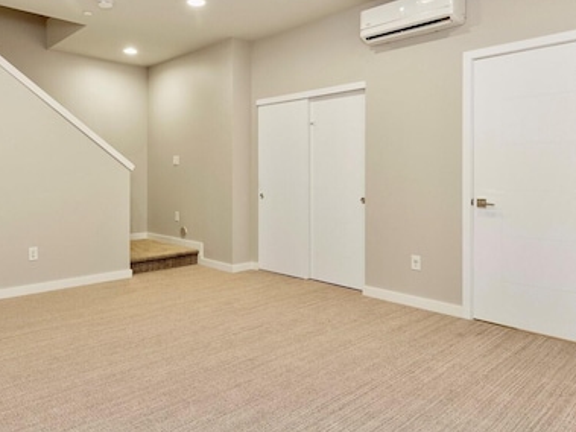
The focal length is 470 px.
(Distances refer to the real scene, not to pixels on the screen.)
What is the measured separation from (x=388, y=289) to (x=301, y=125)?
6.16ft

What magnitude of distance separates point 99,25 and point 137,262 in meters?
2.59

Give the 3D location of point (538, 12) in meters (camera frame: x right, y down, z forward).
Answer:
(1.73, -1.42, 3.41)

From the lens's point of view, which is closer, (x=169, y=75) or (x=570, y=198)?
(x=570, y=198)

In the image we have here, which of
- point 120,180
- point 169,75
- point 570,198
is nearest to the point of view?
point 570,198

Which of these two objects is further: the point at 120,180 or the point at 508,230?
the point at 120,180

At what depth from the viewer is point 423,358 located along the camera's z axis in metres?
3.09

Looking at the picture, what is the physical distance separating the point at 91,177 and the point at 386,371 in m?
3.40

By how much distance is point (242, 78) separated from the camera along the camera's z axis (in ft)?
17.5

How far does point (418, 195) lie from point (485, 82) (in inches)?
40.3

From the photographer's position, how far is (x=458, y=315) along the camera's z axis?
157 inches

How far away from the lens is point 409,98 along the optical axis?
4.12 meters

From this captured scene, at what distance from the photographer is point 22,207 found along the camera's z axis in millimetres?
4143

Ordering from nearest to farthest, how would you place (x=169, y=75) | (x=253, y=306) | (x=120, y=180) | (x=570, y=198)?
(x=570, y=198) < (x=253, y=306) < (x=120, y=180) < (x=169, y=75)

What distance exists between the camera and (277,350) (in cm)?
310

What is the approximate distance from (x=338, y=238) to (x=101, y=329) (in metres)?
2.46

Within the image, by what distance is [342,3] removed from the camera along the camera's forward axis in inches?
169

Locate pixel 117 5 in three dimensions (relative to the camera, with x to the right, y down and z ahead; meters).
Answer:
(-1.57, -1.94, 4.07)

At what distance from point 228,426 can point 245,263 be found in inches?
133

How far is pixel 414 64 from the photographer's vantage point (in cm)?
407

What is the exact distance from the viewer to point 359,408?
2415mm

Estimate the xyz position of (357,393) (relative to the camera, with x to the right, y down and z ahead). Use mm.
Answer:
(346, 908, 2575)

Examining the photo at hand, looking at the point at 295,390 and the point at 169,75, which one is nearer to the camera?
the point at 295,390
